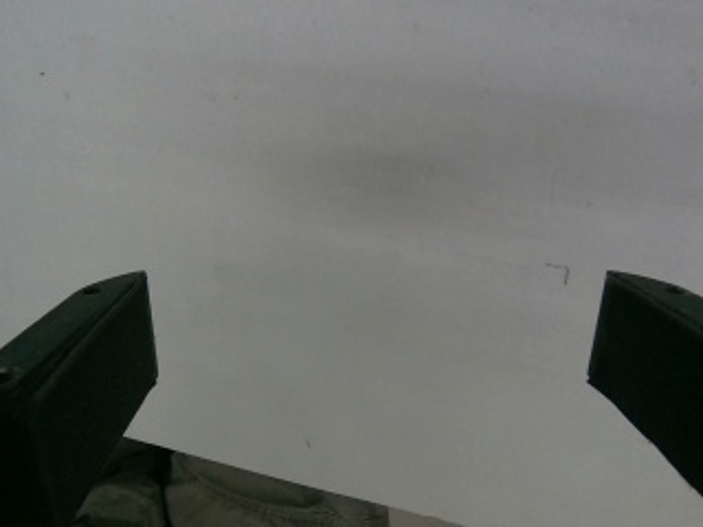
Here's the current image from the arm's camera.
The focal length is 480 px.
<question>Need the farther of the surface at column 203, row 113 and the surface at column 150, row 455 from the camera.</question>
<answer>The surface at column 150, row 455, I'd say.</answer>
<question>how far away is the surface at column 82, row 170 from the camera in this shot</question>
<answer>Roughly 168 millimeters from the viewpoint.</answer>
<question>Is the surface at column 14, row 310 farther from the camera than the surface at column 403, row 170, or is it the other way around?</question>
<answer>The surface at column 14, row 310, it's more distant.</answer>
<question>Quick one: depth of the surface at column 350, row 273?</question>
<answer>156 millimeters, roughly.</answer>
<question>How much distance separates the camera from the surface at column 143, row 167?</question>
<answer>Roughly 163 millimeters.</answer>
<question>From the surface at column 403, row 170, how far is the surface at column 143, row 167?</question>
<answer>That's roughly 90 millimeters.</answer>
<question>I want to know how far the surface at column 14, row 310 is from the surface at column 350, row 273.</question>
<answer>Close to 148 millimeters.</answer>
